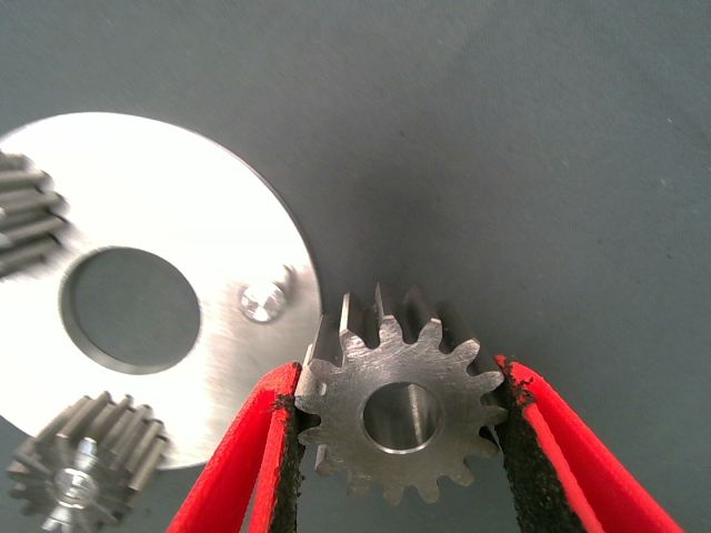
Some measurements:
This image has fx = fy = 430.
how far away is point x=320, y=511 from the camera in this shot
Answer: 18.9 cm
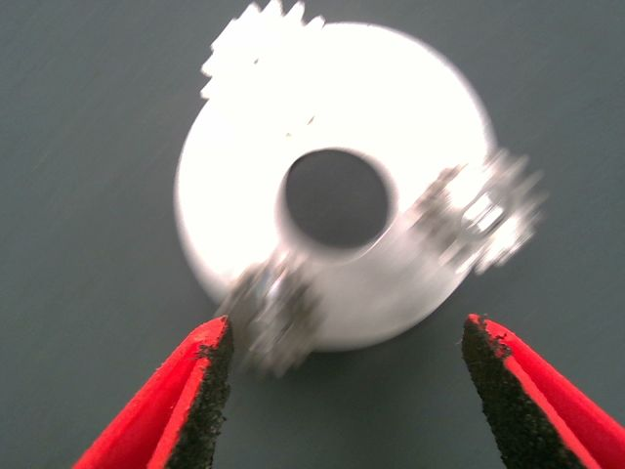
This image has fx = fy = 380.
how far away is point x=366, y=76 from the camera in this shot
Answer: 15.2 cm
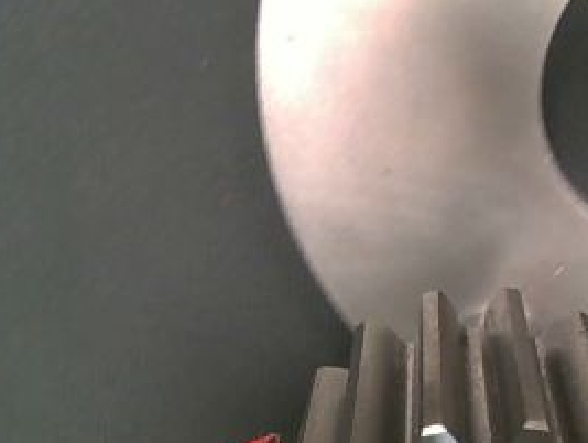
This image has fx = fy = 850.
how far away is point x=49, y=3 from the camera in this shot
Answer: 14.5 cm
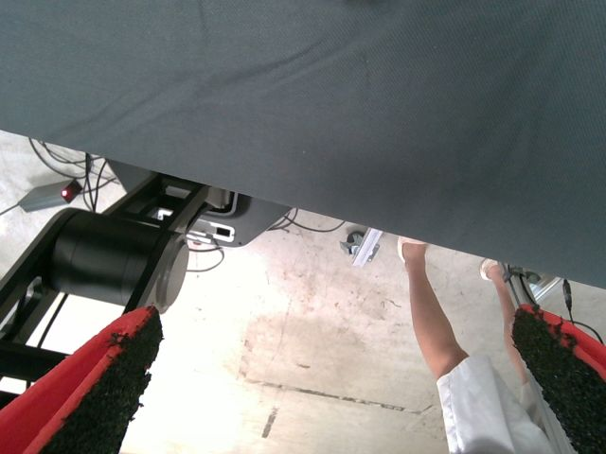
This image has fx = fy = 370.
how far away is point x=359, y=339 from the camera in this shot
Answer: 203.3 cm
